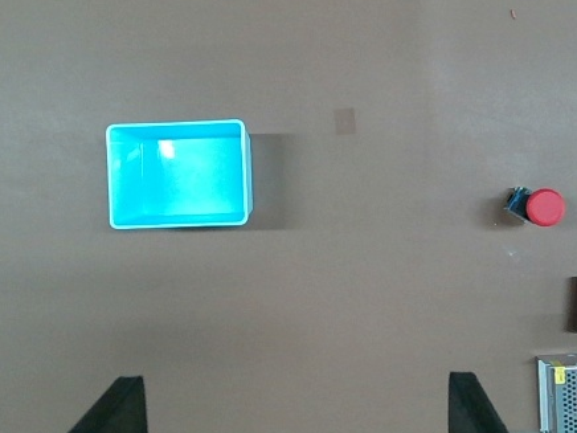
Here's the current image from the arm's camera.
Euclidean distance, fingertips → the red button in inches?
Roughly 17.0 inches

